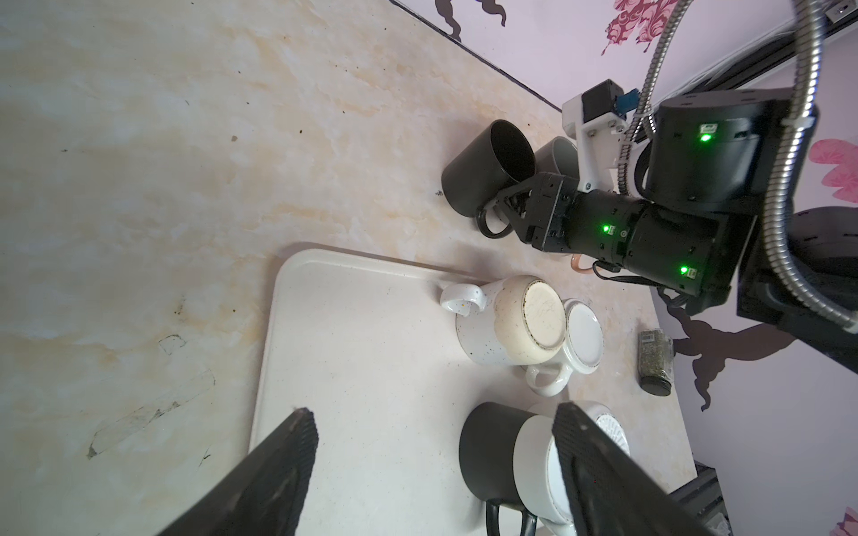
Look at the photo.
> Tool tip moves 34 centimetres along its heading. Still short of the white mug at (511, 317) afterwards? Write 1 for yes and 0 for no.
0
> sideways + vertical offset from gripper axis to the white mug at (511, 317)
right: 7.8 centimetres and down: 9.3 centimetres
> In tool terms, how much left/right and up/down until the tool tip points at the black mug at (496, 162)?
right: 7.4 centimetres and up: 2.4 centimetres
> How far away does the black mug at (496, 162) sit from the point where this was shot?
33.4 centimetres
